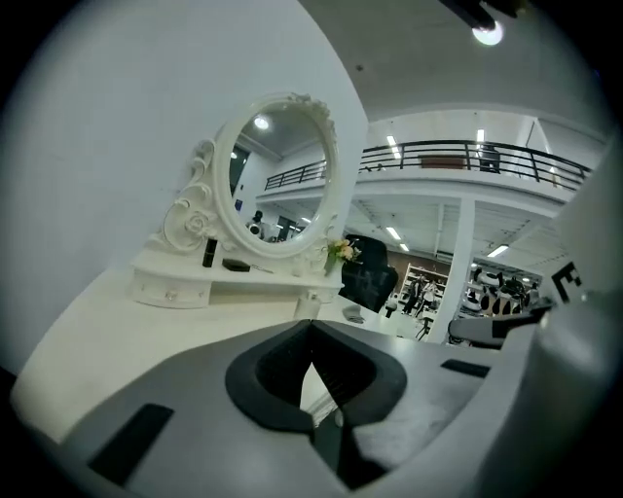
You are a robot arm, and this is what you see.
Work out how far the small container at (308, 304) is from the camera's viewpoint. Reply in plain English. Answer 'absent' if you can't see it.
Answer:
The small container at (308, 304) has a depth from the camera of 38 cm.
